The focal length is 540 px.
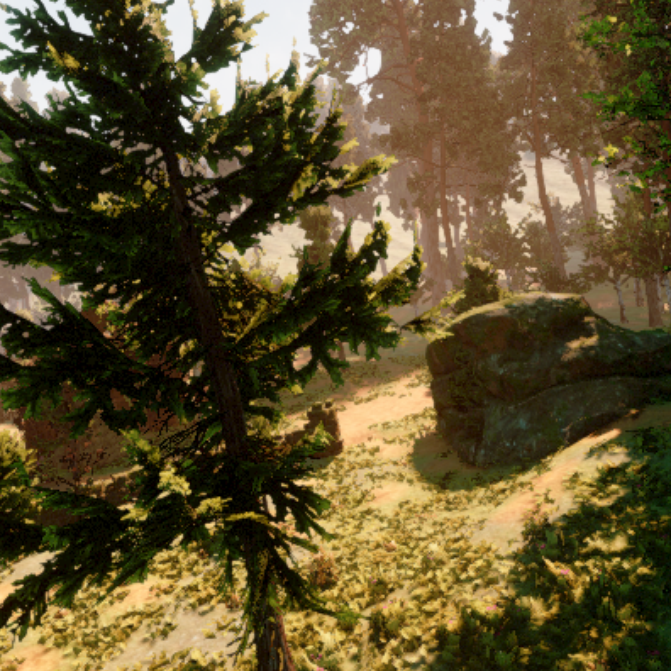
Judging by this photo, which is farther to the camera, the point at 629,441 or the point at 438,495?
the point at 438,495

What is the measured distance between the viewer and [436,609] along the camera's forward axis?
11.5 m

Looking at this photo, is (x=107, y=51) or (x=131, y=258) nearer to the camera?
(x=107, y=51)

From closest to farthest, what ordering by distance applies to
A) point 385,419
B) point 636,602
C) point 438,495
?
point 636,602
point 438,495
point 385,419

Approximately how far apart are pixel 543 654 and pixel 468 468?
27.9 ft

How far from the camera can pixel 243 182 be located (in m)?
8.42

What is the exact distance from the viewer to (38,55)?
7434mm

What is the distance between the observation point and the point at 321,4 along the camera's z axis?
5082cm

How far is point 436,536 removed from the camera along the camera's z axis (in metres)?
14.6

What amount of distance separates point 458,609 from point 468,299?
45.0 feet

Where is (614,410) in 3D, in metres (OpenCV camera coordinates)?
(7.79, 1.98, 16.09)

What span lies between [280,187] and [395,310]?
56101mm

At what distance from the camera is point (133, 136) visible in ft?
24.9

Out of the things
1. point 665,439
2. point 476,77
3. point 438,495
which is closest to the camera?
point 665,439

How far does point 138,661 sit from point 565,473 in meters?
10.5

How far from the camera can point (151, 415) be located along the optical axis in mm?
31729

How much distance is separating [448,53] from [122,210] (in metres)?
43.5

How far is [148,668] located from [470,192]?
63033 millimetres

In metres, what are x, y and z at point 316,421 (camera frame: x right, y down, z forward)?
(-0.84, 3.22, 22.01)

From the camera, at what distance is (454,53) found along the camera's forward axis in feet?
147

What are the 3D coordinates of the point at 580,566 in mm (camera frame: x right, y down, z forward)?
(4568, 4247, 11093)

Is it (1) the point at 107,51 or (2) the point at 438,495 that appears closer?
(1) the point at 107,51

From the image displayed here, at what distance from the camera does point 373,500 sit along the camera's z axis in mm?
17601
